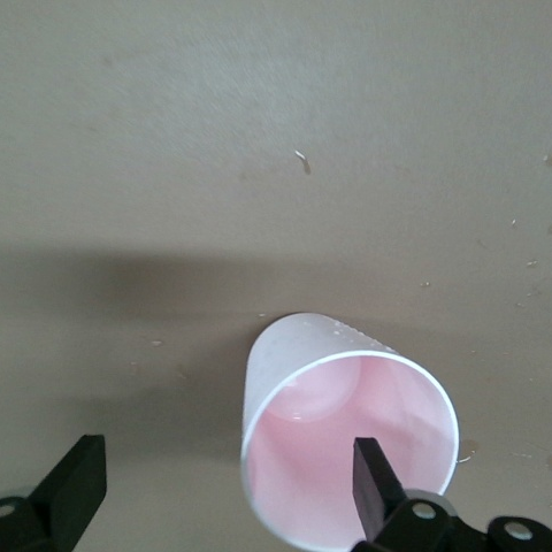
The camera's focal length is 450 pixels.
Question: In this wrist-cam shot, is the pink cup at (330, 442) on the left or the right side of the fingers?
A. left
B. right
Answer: B. right

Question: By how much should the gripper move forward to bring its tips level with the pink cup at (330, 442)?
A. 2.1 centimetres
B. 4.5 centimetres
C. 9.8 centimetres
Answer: B. 4.5 centimetres

